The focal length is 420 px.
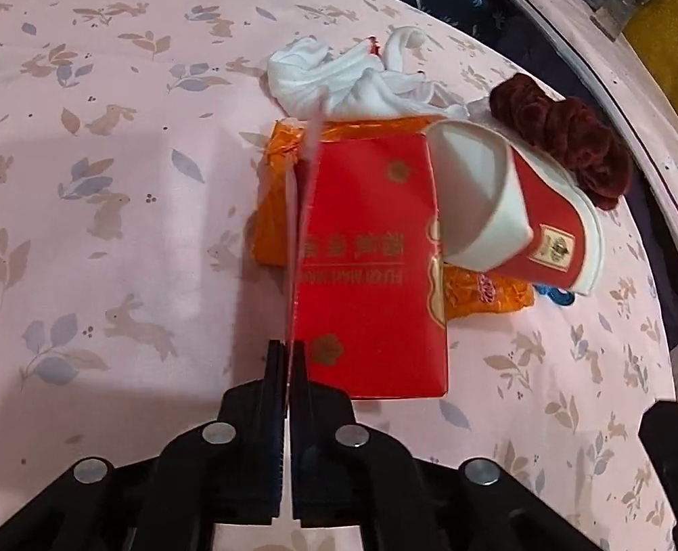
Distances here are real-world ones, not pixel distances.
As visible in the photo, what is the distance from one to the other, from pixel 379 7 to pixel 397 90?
8.11 inches

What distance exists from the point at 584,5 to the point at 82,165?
1.327 meters

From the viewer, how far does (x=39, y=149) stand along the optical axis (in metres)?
0.145

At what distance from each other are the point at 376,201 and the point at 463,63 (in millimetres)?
270

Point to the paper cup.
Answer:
(522, 210)

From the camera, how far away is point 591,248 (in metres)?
0.154

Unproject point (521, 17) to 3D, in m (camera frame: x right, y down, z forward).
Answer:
(0.367, -0.475, 0.630)

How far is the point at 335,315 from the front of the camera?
0.449 feet

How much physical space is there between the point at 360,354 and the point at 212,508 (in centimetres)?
7.6

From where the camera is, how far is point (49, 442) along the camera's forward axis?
0.349 ft

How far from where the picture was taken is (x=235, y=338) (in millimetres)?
151

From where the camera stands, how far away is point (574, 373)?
8.71 inches

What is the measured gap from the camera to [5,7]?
0.170 m

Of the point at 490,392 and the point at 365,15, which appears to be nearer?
the point at 490,392

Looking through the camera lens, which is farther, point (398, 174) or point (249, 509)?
point (398, 174)

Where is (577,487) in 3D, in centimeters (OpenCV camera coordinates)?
(14.1, 12.3, 18.9)

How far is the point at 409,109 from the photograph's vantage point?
17.0 centimetres

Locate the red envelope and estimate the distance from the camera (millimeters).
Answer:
(370,271), 138 millimeters

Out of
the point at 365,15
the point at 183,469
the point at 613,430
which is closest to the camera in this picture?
the point at 183,469

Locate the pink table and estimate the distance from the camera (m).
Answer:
(15, 210), 0.131 m
